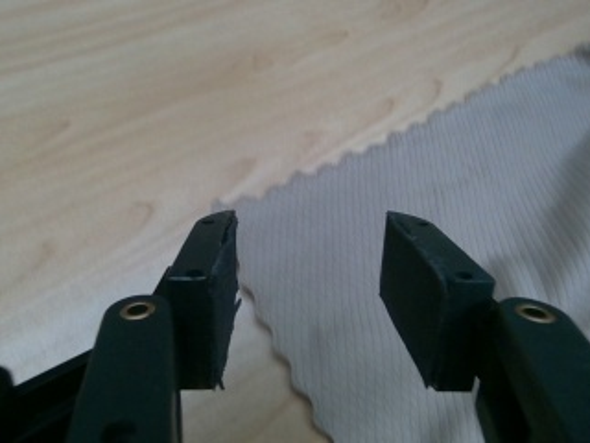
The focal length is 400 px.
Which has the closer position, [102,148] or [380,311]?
[380,311]

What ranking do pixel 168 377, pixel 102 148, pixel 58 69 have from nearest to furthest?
pixel 168 377, pixel 102 148, pixel 58 69

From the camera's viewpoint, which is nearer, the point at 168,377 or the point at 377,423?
the point at 168,377

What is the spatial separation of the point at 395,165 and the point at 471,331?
5.06 inches

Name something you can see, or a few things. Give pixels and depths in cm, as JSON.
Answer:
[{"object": "cloth", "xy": [471, 185], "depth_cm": 19.1}]

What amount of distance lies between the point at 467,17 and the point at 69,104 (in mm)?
242

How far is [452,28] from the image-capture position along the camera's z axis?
0.826 ft

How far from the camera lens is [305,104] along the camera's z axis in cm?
20.7

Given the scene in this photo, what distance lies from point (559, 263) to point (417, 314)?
126 mm

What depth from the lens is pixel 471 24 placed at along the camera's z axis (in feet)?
0.84

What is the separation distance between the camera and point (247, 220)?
17.0 cm

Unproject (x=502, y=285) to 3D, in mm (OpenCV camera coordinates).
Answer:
(84, 26, 167)

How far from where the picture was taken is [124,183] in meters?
0.17

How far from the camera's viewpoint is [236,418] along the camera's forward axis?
13.2cm

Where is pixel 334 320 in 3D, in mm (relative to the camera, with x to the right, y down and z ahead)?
(15, 37, 153)

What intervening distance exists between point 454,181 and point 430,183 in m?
0.01

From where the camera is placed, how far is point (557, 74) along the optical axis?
23.8cm

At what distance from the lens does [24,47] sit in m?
0.21
